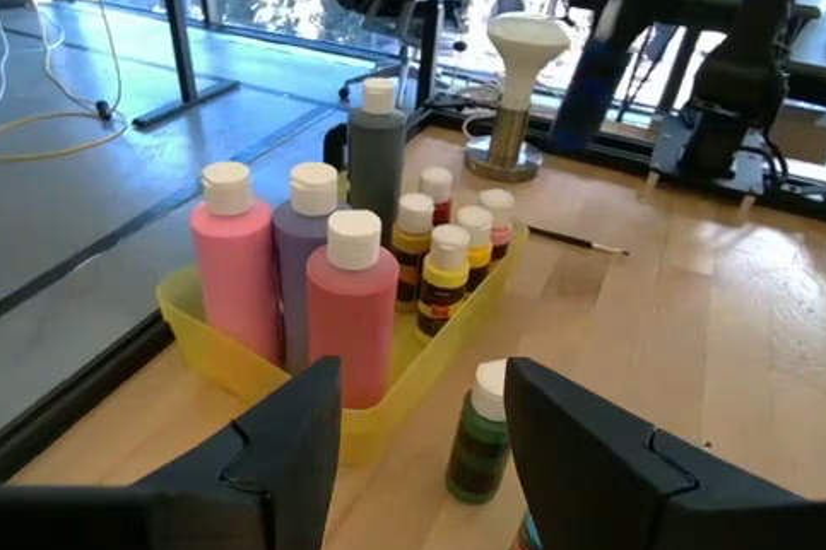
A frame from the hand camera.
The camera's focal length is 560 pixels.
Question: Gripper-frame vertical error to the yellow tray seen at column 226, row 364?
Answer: Down by 0.122 meters.

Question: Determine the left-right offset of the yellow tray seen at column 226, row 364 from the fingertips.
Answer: Left by 0.108 meters.

